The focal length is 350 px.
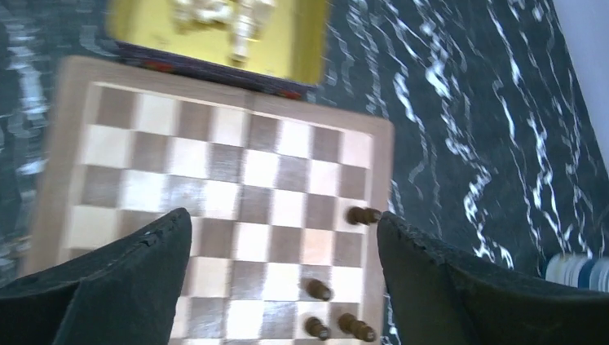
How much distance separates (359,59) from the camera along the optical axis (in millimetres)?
377

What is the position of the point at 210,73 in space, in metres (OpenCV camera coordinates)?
(-0.075, -0.079, 0.280)

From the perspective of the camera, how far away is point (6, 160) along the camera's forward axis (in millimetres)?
254

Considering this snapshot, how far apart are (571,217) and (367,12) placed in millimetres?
364

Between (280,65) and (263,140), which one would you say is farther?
(280,65)

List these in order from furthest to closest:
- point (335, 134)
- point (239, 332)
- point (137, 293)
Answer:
point (335, 134), point (239, 332), point (137, 293)

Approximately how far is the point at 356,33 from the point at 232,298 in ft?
0.960

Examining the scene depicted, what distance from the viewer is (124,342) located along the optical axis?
8.6 centimetres

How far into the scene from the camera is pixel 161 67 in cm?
27.3

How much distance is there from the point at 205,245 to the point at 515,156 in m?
0.381

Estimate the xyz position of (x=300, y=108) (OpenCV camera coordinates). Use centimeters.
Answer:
(-0.4, -5.8, 31.8)

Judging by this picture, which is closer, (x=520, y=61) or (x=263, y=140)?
(x=263, y=140)

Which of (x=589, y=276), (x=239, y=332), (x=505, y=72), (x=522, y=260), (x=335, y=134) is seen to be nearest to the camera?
(x=239, y=332)

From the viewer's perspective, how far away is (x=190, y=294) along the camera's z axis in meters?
0.265

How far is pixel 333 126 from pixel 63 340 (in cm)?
28.4

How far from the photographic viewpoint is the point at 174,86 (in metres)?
0.281

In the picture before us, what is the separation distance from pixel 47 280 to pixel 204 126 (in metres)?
0.223

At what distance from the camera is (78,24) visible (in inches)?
11.21

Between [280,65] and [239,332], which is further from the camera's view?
[280,65]

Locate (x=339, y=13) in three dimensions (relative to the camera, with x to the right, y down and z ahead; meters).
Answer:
(0.037, -0.168, 0.376)

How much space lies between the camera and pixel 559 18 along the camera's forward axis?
500 mm

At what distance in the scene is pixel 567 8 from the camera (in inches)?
19.85

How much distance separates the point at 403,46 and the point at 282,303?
0.990 ft
